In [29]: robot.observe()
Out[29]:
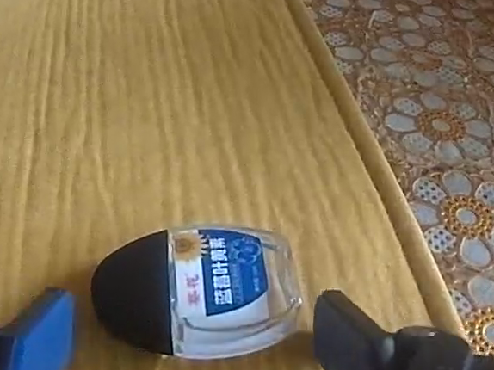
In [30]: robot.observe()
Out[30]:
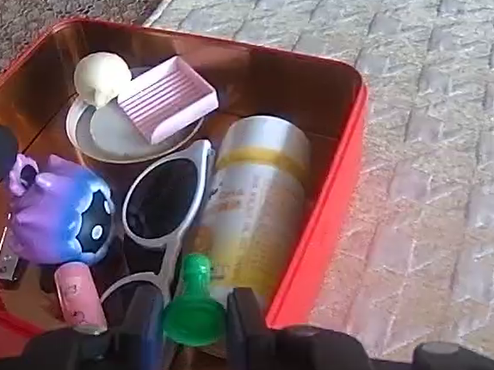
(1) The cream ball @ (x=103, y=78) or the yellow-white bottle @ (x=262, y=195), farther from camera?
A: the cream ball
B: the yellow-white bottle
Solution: A: the cream ball
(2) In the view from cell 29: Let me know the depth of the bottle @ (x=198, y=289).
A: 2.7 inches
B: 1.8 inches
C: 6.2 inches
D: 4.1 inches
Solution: C: 6.2 inches
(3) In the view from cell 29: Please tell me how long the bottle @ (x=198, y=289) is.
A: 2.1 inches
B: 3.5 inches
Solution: A: 2.1 inches
